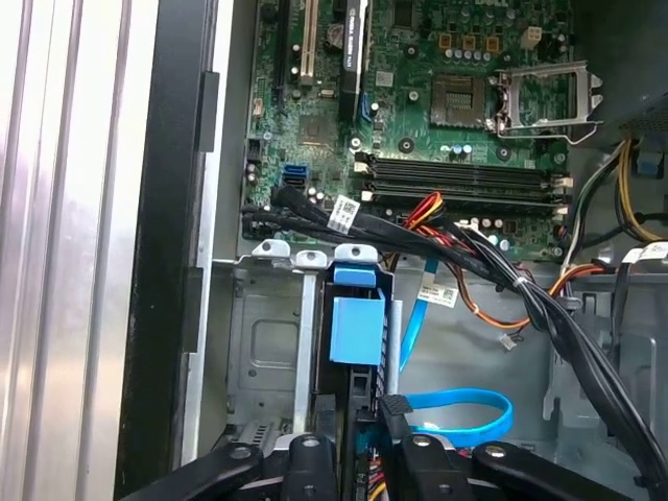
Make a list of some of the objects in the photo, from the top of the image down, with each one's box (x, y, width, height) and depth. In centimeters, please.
1. green motherboard: [244, 0, 328, 261]; 31.7 cm
2. metal CPU socket bracket: [485, 62, 118, 83]; 31.3 cm
3. black cable bundle: [243, 186, 425, 315]; 20.6 cm
4. blue plastic drive caddy: [330, 264, 56, 102]; 16.7 cm

